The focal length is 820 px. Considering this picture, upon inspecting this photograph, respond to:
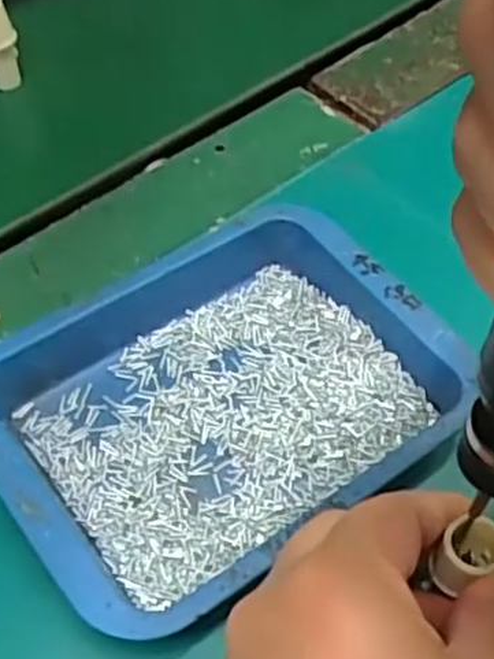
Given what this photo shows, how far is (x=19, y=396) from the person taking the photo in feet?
0.974

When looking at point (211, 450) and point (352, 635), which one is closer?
point (352, 635)

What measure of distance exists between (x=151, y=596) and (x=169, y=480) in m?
0.044

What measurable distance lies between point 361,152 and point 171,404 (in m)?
0.160

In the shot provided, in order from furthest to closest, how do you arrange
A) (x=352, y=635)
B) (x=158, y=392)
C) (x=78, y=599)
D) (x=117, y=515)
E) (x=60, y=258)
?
(x=60, y=258) → (x=158, y=392) → (x=117, y=515) → (x=78, y=599) → (x=352, y=635)

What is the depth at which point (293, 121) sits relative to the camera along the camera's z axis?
15.57 inches

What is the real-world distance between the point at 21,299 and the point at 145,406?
7.1 centimetres

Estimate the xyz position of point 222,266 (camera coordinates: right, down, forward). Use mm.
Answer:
(-10, -24, 326)

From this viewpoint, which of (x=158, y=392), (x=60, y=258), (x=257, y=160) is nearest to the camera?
(x=158, y=392)

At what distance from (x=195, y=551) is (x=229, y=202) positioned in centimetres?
16.4

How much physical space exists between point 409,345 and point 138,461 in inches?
4.16

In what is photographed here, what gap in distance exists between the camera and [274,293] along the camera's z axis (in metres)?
0.324

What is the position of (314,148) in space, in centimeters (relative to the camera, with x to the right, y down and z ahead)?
(3.1, -8.2, 38.6)

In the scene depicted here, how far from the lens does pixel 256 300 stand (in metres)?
0.323

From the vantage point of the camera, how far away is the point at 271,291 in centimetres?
32.5

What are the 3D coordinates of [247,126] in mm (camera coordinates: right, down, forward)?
(0, -93, 392)

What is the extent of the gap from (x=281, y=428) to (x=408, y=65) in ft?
0.743

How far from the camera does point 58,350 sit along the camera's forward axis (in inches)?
11.88

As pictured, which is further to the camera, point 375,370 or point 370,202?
point 370,202

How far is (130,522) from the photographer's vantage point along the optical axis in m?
0.268

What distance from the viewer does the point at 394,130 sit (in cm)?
39.1

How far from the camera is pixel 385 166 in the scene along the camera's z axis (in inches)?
14.88

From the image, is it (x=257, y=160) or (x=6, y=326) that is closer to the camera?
(x=6, y=326)
